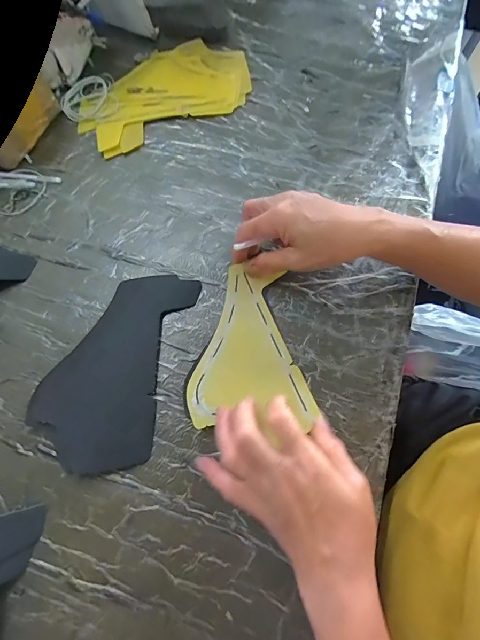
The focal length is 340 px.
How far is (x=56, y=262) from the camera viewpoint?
368 mm

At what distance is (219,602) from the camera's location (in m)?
0.272

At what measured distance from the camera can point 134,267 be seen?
36.4 centimetres

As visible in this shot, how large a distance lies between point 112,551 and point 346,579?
0.612 feet

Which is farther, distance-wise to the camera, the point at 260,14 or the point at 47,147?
the point at 260,14

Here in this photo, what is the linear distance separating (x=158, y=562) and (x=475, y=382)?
0.608 meters

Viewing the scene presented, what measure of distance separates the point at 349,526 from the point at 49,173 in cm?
46.1

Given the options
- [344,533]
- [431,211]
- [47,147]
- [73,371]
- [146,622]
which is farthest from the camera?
[47,147]

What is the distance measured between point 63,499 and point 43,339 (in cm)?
15.0

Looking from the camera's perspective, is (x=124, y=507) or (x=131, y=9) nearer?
(x=124, y=507)

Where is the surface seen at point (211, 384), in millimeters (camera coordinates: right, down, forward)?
(-26, 59, 313)

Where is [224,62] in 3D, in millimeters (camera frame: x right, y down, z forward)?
(-20, -331, 439)

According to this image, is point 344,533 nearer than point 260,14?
Yes

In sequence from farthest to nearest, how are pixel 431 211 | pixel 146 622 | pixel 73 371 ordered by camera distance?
1. pixel 431 211
2. pixel 73 371
3. pixel 146 622

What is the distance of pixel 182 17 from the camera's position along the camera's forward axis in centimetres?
45.9

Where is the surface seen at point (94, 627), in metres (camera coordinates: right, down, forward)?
(-0.113, 0.240, 0.266)

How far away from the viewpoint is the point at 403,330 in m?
0.334

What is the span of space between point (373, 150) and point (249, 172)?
147 millimetres

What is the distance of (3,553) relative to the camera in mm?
268

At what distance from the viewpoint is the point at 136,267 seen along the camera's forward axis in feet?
1.198

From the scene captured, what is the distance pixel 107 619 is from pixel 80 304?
273mm

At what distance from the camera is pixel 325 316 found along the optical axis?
0.343 meters

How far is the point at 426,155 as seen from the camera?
388 mm
